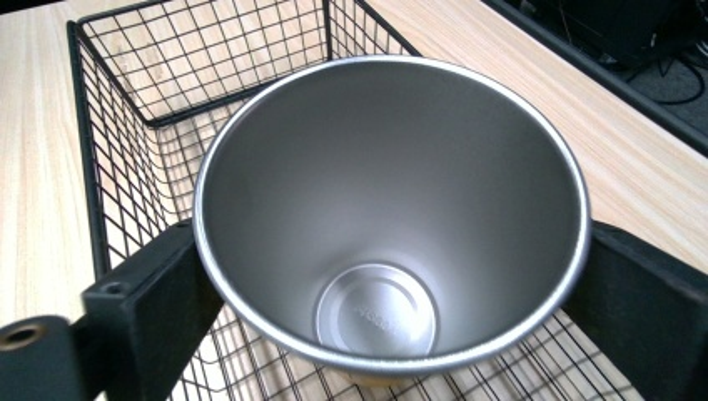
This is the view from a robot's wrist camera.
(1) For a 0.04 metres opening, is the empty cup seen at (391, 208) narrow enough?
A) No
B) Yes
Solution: A) No
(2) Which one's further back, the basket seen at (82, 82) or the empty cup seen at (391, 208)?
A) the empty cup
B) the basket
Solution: B) the basket
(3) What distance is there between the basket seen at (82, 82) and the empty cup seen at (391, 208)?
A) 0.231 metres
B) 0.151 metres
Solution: B) 0.151 metres
